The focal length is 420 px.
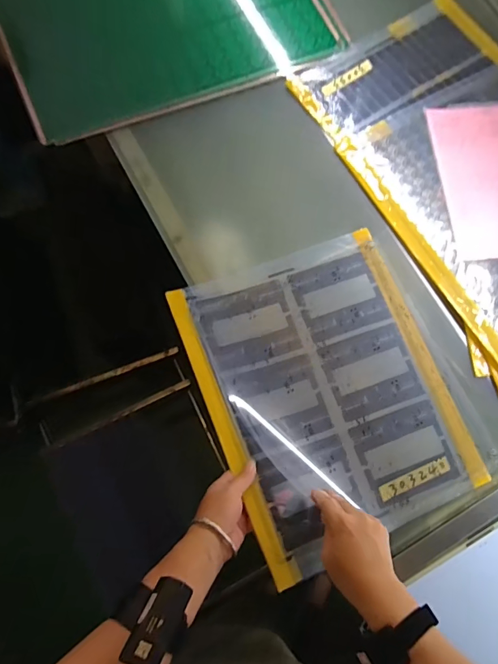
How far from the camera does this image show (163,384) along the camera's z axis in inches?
45.32

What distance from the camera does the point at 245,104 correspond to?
0.74 metres

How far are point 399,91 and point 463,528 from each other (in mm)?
731

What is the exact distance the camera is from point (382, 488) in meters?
0.55

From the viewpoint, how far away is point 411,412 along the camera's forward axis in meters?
0.58

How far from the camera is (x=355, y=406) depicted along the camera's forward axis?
23.45 inches

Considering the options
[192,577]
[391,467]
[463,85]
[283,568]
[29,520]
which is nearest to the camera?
[192,577]

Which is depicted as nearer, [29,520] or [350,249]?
[350,249]

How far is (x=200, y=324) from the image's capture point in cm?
63.6

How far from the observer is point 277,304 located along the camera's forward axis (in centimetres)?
65.7

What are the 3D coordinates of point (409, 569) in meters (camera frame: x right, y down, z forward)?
(0.221, 0.327, 0.523)

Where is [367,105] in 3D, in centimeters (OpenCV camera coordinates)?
(21.5, -38.9, 75.5)

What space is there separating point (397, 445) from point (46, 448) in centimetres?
87.7

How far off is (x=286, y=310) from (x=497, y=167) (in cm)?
44.2

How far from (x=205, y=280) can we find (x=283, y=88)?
36.5 cm

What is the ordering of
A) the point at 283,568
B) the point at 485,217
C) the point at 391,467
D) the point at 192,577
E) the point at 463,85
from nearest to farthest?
the point at 192,577 → the point at 283,568 → the point at 391,467 → the point at 485,217 → the point at 463,85

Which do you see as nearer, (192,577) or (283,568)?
(192,577)

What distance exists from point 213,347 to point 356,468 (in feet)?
0.87

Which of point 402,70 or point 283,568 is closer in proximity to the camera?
point 283,568

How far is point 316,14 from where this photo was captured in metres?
0.82

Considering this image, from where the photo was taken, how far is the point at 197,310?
0.65 metres

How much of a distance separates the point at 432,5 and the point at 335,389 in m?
0.74

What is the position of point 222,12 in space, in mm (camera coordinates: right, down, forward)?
(-35, -561, 829)
